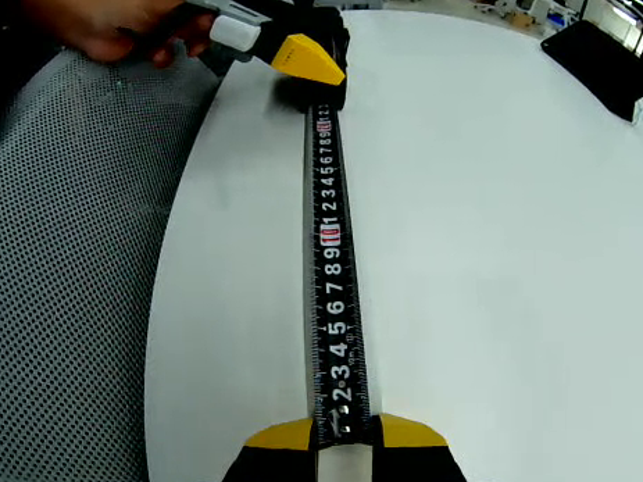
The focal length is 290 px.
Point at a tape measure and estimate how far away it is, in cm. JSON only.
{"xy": [340, 402], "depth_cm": 11.2}
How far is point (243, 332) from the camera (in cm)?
14.7
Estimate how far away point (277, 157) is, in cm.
20.0
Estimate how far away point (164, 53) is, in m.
0.15
